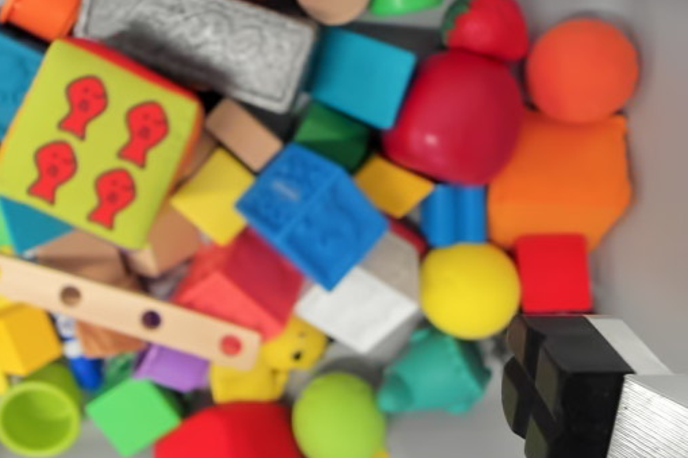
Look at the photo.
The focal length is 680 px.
the blue cube at pixel 304,203, width
Report lengths in meters.
roughly 0.075 m

I'd like the distance from the camera to the yellow ball at pixel 469,283. Report lengths in meters.
roughly 0.417 m

Does the yellow ball at pixel 469,283 measure wider than 0.026 m across?
yes

